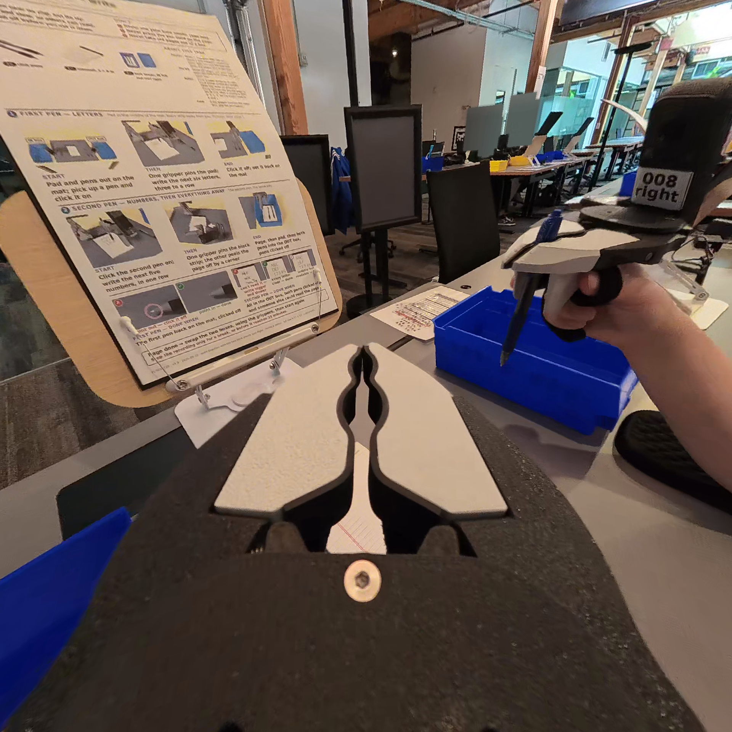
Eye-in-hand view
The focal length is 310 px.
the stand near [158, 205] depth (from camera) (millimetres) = 350
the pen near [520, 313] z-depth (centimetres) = 26.0
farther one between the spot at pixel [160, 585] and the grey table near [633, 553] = grey table near [633, 553]
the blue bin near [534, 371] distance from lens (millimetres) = 447
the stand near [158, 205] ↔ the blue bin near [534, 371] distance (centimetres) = 52.6
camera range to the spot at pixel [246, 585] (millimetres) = 49
